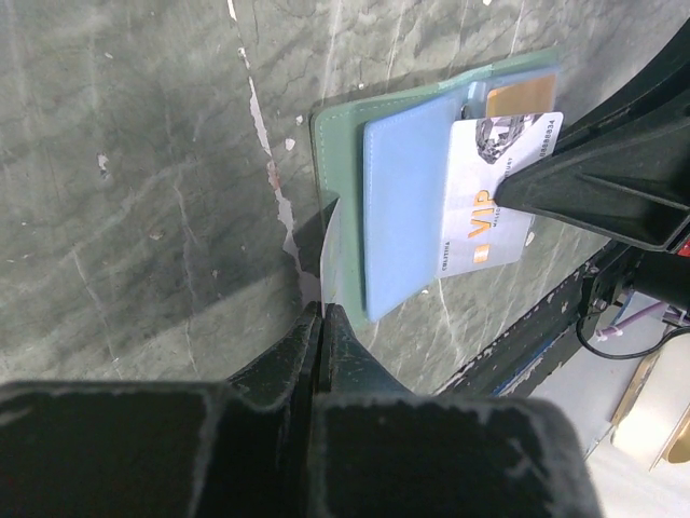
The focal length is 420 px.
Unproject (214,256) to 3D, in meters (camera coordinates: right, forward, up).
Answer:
(-0.045, 0.146, 0.002)

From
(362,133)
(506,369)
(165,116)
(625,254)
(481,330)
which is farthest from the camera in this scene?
(625,254)

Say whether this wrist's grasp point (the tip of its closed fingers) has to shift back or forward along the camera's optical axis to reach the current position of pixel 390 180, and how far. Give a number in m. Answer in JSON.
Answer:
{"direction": "forward", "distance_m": 0.022}

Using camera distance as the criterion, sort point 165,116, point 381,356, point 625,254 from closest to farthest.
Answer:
point 165,116 < point 381,356 < point 625,254

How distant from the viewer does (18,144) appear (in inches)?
4.00

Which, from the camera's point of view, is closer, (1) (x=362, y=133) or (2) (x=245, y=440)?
(2) (x=245, y=440)

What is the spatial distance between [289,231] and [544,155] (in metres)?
0.126

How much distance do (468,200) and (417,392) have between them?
0.438 ft

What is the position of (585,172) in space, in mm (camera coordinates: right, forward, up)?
(111, 191, 41)

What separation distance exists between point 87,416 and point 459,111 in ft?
0.605

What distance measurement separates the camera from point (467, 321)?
0.276 meters

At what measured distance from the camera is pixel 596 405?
2.107 feet

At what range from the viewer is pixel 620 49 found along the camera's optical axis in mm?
265

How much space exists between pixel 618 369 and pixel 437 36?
655 mm

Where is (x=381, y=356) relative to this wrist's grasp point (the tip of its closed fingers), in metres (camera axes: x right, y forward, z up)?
(0.019, 0.081, -0.033)

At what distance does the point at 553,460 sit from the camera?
0.100ft

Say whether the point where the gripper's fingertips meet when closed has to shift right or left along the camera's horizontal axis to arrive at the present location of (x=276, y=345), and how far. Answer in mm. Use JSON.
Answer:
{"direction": "left", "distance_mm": 17}

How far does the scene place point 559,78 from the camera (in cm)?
23.5

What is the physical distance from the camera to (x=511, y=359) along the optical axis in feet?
1.129

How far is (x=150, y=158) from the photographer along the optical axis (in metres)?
0.121

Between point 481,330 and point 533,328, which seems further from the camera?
point 533,328

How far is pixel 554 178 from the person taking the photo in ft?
0.640

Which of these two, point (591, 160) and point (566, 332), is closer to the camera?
point (591, 160)

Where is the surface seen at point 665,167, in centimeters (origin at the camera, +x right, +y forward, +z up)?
(14.4, 18.6, 4.2)

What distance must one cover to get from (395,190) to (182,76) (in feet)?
0.297

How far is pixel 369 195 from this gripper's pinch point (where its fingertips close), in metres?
0.049

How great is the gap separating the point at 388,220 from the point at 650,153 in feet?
0.390
